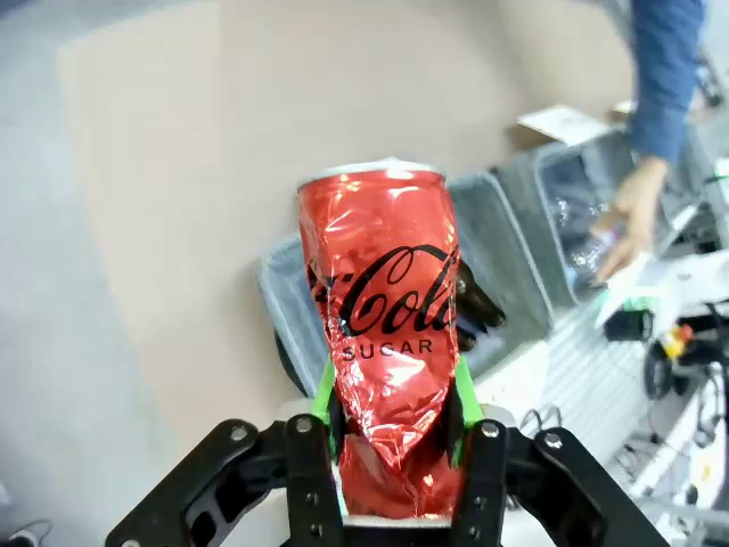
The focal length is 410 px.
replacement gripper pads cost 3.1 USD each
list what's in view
A crushed drink can in a black and green gripper, grey bins, a brown bottle-like item, a person's arm, and some cables and clutter.
Estimate the camera's range to the red can at pixel (384, 364). Reply in plain English.
Judging by eye, the red can at pixel (384, 364) is 0.123 m from the camera.
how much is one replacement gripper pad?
One replacement gripper pad is 3.1 USD.
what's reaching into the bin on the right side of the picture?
a person's hand
Depth to the point at pixel (205, 194), please. Reply in plain English.
The range from the camera to the point at pixel (205, 194) is 0.416 m.
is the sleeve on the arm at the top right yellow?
no, it's blue
